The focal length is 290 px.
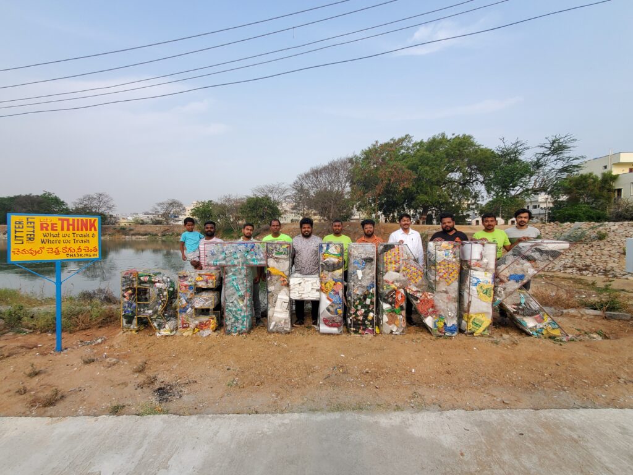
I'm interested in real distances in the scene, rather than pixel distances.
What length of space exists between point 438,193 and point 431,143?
508cm

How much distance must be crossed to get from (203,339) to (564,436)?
13.1ft

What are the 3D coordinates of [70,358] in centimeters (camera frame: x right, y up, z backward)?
(-309, -152, -366)

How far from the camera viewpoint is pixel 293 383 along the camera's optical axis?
306 centimetres

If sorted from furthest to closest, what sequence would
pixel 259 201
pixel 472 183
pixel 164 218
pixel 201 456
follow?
pixel 164 218 > pixel 259 201 > pixel 472 183 > pixel 201 456

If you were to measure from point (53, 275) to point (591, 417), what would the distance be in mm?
21034

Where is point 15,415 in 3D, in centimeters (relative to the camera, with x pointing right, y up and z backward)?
(-270, -160, -262)

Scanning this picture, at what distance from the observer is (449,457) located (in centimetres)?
211

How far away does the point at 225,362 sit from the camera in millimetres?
3494

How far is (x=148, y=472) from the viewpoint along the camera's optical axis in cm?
200

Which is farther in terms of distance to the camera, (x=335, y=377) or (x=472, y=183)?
(x=472, y=183)

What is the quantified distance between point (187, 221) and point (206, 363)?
9.27 feet

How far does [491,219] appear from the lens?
4.55m

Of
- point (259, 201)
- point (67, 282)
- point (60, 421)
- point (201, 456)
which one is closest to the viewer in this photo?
point (201, 456)

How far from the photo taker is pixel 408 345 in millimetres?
3854

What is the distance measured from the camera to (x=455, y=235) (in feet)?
14.9

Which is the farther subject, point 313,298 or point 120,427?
point 313,298

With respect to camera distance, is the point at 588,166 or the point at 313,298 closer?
the point at 313,298

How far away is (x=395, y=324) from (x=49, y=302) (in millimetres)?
8280

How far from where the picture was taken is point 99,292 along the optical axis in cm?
925

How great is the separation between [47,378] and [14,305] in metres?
3.42

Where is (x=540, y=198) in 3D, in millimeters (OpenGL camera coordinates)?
(35579, 6233, -46281)

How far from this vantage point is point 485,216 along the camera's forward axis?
459 centimetres
